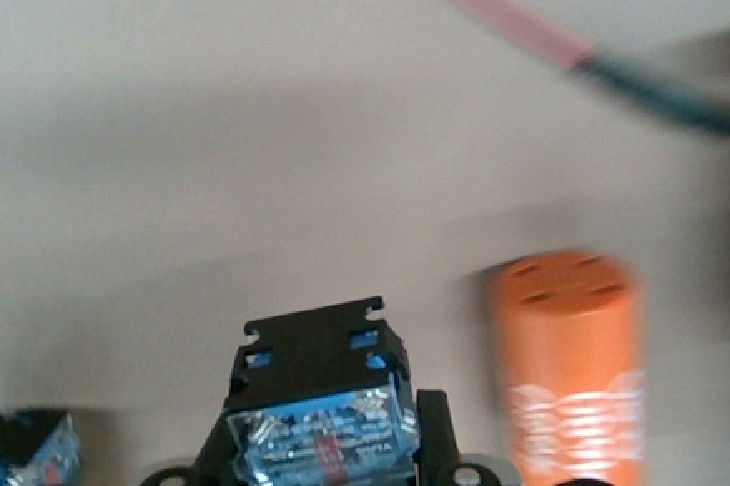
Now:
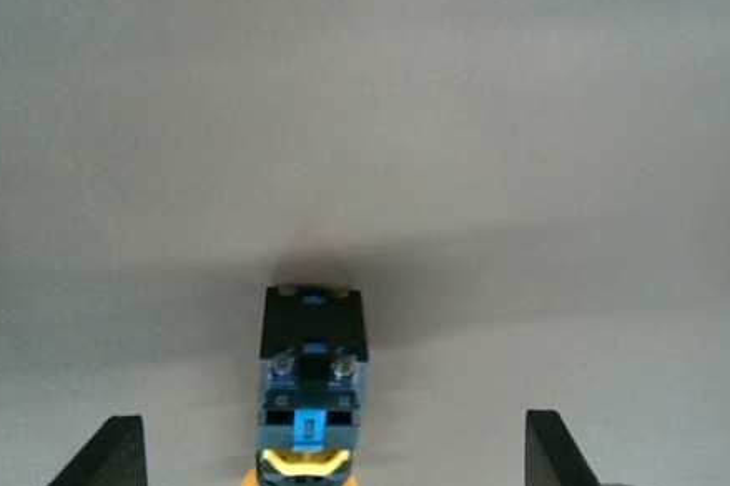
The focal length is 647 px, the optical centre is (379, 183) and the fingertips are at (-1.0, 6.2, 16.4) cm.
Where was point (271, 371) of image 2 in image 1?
out of view
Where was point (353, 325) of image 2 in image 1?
[34, 440]
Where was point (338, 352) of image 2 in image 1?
[9, 463]
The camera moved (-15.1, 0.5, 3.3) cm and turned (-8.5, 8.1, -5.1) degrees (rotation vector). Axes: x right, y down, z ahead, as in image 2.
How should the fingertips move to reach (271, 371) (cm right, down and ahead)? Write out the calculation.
Same point in image 1: out of view, so can't triangulate
Depth by eye ~ 17.1 cm
Right of the camera = (x - centre x) * depth / focal length = (271 - 379) * 17.1 / 647 = -2.9 cm
Down from the camera = (y - centre y) * depth / focal length = (371 - 183) * 17.1 / 647 = 5.0 cm
From the fingertips = (right, down, depth) - fingertips = (-2.9, 5.0, 17.1) - (-1.0, 6.2, 16.4) = (-1.9, -1.2, 0.7) cm
Is that point where the fingertips would close? maybe
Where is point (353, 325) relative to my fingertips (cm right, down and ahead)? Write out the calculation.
Same point in image 1: (34, 440)
Lens distortion: small
Without the rotation = (34, 440) rotated by (8.5, -8.1, 5.1) degrees = (-93, 316)
Disparity in x = -93 - 353 = -446 px
Pixels from centre = -93 - 379 = -472 px
Depth = (focal length * move right - pixels from centre * move ahead) / disparity = (647 * (-15.1) - (-472) * 3.3) / (-446) = (-9769.7 - (-1557.6)) / (-446) = -8212.1 / (-446) = 18.4 cm
Right of the camera = (x - centre x) * depth / focal length = (353 - 379) * 18.4 / 647 = -0.7 cm
Down from the camera = (y - centre y) * depth / focal length = (325 - 183) * 18.4 / 647 = 4.0 cm
From the fingertips = (right, down, depth) - fingertips = (-0.7, 4.0, 18.4) - (-1.0, 6.2, 16.4) = (0.3, -2.2, 2.0) cm
Is that point where the fingertips would close? no
